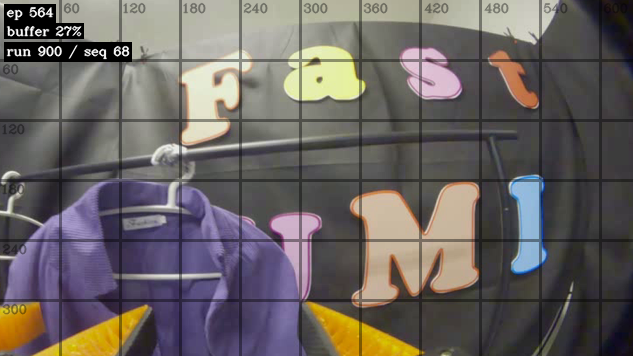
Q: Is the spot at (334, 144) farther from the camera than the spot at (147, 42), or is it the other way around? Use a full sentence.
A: For the spot at (334, 144) versus the spot at (147, 42), the deeper object is the spot at (147, 42).
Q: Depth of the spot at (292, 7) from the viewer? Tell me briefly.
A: The spot at (292, 7) sits 102.7 cm from the camera.
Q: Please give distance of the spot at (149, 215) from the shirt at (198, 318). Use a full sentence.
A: The spot at (149, 215) and the shirt at (198, 318) sit about 16.4 cm from each other.
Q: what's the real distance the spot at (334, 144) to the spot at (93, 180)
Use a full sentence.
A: The Euclidean distance from the spot at (334, 144) to the spot at (93, 180) measures 64.1 cm.
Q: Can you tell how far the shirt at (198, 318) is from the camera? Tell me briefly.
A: The shirt at (198, 318) sits 29.1 cm from the camera.
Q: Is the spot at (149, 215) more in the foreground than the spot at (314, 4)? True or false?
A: true
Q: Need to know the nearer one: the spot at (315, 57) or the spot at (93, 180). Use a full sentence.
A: Between the spot at (315, 57) and the spot at (93, 180), the one closer to the camera is the spot at (93, 180).
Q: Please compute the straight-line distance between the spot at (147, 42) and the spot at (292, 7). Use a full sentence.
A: Going straight from the spot at (147, 42) to the spot at (292, 7) covers 69.3 cm.
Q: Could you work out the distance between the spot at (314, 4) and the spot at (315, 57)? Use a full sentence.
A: The spot at (314, 4) and the spot at (315, 57) sit about 45.4 cm from each other.
